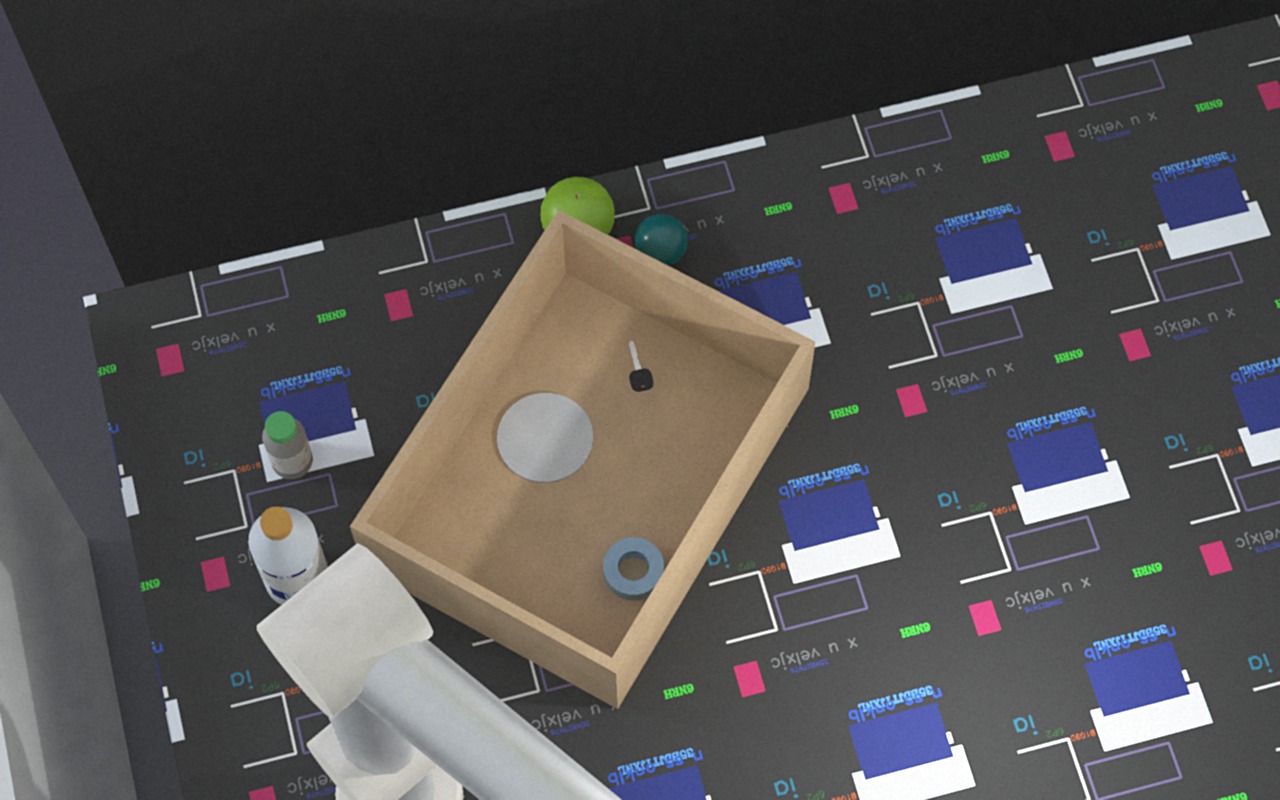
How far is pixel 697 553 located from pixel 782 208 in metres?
0.439

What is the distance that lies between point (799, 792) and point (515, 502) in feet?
1.366

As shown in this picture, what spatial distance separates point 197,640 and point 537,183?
3.394ft

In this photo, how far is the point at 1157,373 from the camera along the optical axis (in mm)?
2641

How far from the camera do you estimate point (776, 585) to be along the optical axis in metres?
2.549

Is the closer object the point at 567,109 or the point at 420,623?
the point at 420,623

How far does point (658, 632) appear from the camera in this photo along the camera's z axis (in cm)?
250.2

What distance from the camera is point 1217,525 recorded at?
101.33 inches

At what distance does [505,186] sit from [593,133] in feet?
0.493

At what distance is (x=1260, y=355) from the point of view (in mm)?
2649

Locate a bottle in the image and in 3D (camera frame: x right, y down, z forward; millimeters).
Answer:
(287,446), at (-355, 47, 2530)

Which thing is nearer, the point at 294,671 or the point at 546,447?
the point at 294,671

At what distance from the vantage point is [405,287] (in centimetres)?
268.3

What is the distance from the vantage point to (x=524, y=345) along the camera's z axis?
8.702 feet

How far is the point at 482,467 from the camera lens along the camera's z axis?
2598 mm

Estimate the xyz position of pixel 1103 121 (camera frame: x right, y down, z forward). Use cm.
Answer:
(51.0, -30.6, 276.1)

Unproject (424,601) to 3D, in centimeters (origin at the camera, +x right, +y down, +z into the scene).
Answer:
(-21.8, 20.4, 254.3)

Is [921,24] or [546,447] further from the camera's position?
[921,24]
